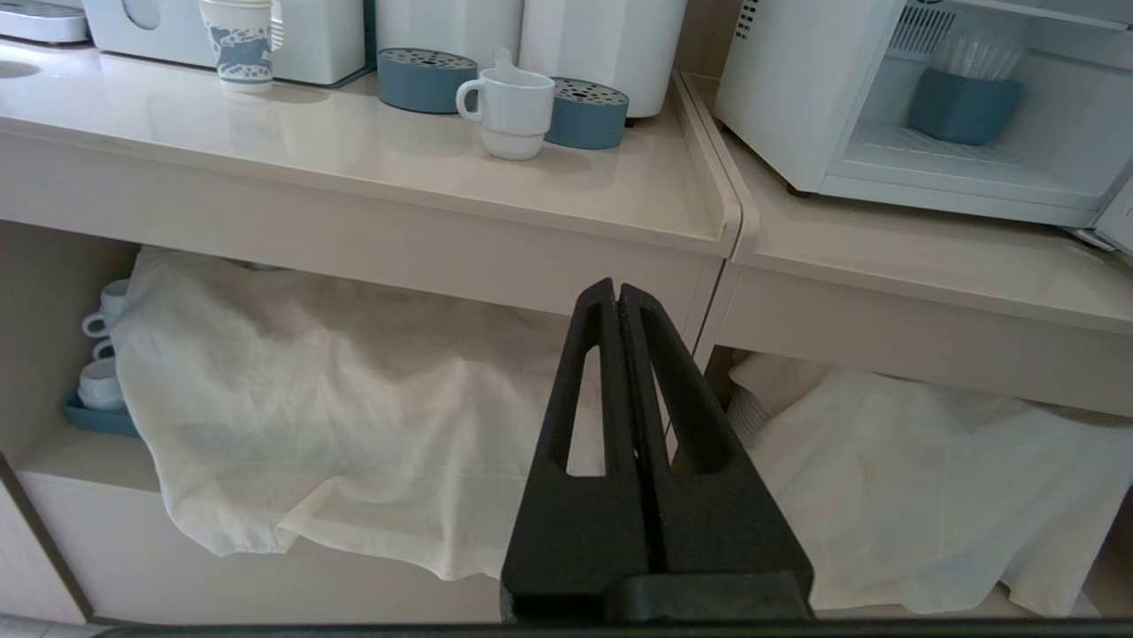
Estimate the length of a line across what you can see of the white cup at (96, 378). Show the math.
True span ≈ 6.7 cm
Edge pixels: (93, 362), (104, 409)
Span in the image = √((104 - 93)² + (409 - 362)²) = 48 px
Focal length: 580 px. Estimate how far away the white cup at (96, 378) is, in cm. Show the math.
Distance = focal length × true span / span in the image = 580 × 6.7 / 48 = 81.0 cm
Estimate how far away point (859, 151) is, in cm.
61.8
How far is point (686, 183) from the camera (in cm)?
59.7
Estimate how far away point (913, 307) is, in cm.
50.9
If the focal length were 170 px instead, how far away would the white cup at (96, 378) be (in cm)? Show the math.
Distance = focal length × true span / span in the image = 170 × 6.7 / 48 = 23.7 cm
